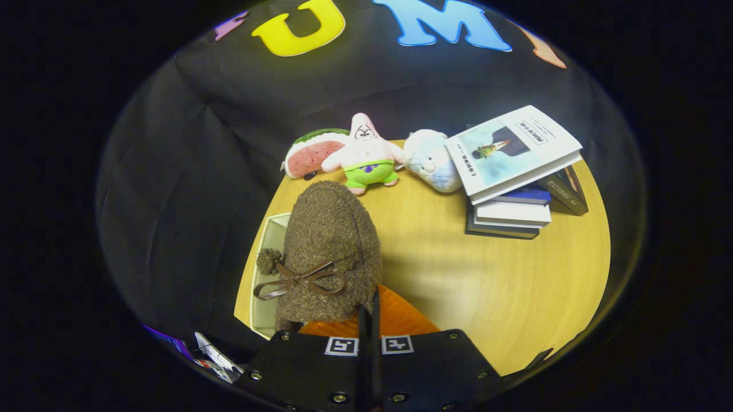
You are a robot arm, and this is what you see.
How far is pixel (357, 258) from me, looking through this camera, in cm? approx. 12.1 cm
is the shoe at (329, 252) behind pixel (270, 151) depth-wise no
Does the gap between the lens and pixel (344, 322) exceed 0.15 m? no
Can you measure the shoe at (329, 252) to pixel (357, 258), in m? approx. 0.019 m
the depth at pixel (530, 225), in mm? approx. 274 mm
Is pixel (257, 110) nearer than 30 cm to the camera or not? no
